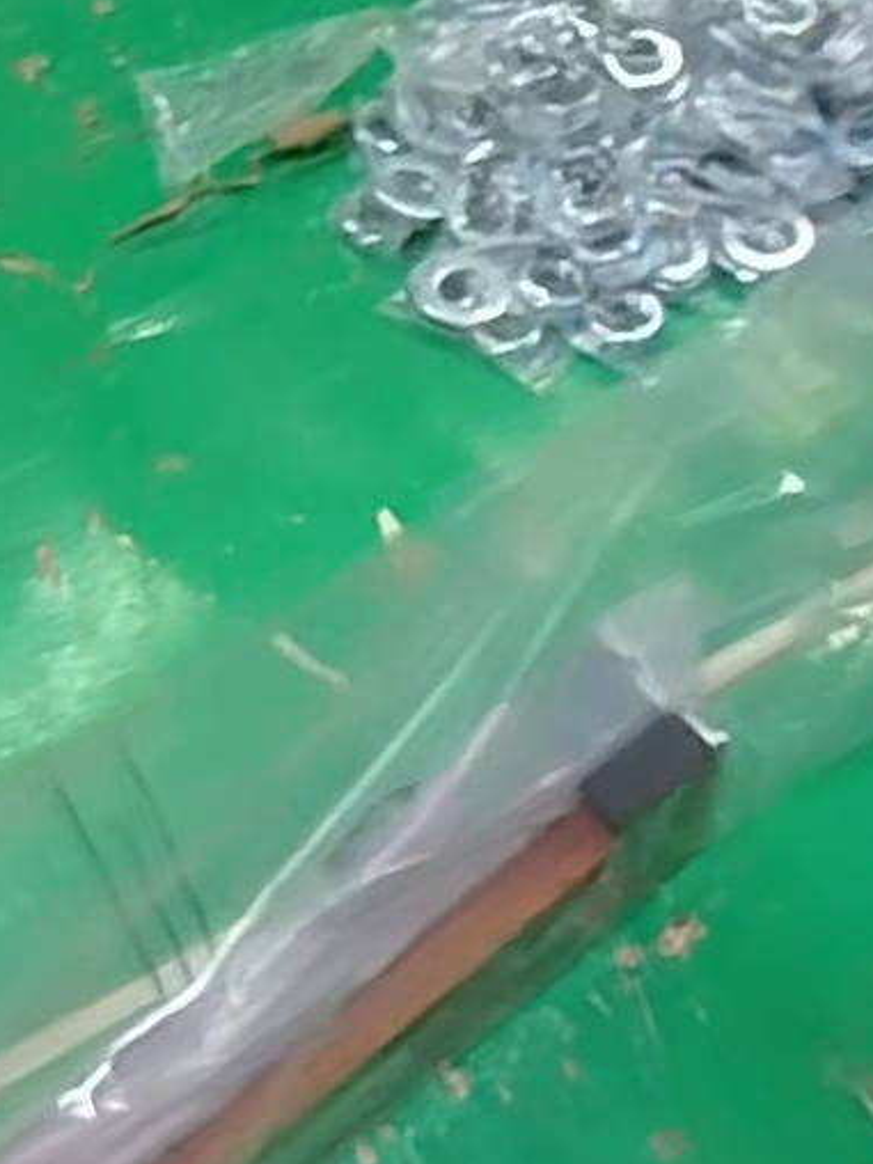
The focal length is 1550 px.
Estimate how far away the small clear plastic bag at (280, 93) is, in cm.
65.3
